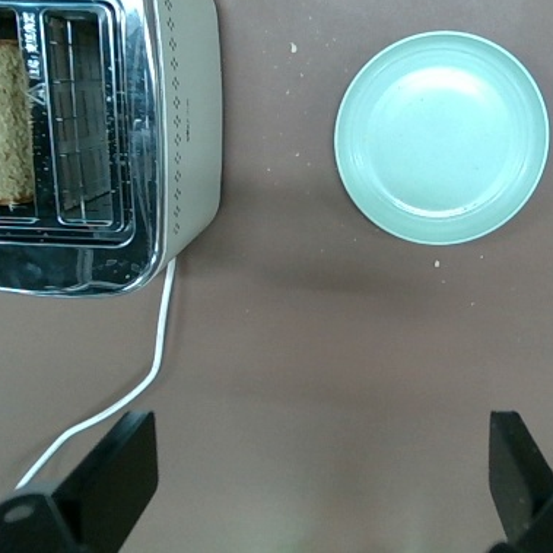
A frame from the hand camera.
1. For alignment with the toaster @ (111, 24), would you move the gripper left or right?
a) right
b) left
b) left
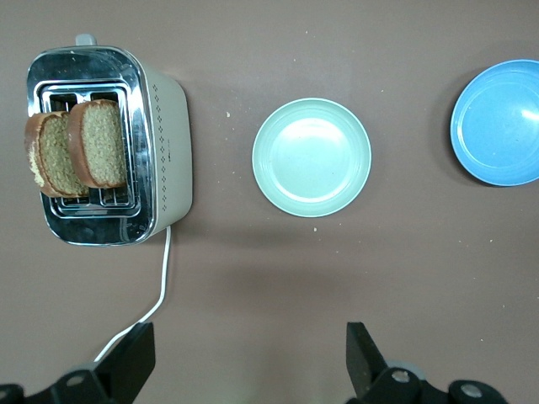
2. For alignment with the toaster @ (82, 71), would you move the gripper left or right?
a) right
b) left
b) left
